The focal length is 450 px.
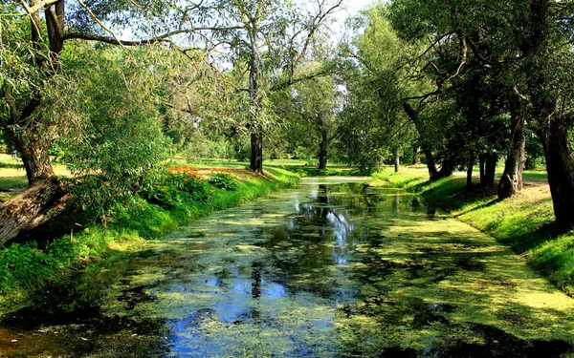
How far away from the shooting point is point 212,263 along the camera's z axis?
26.6 ft

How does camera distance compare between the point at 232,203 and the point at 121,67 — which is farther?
the point at 232,203

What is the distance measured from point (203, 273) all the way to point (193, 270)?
0.25m

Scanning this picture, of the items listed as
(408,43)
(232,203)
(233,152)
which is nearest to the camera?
(408,43)

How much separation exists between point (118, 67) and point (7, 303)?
207 inches

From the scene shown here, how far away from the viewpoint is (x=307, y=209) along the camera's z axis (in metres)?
16.1

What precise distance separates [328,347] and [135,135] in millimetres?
6442

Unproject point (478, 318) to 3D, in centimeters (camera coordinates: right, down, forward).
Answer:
(232, 169, 546)

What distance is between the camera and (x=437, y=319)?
5441mm

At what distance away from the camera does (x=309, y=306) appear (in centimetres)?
586

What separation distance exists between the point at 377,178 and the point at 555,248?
28.2m

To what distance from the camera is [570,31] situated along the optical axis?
802 cm

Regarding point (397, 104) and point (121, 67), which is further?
point (397, 104)

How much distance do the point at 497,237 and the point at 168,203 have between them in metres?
8.40

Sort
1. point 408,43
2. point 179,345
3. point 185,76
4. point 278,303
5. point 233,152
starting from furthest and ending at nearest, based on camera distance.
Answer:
point 233,152
point 408,43
point 185,76
point 278,303
point 179,345

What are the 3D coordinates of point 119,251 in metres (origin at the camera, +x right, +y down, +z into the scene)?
(-3.27, 1.42, 8.79)

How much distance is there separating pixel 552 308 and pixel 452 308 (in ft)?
4.17

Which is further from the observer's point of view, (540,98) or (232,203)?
(232,203)

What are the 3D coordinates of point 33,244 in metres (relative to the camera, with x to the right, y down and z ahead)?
(-4.21, 1.10, 7.50)

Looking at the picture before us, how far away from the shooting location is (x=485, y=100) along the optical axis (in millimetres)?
14172

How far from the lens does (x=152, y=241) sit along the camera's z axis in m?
9.97

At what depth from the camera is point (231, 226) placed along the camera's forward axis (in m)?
11.9

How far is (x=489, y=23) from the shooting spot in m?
9.39
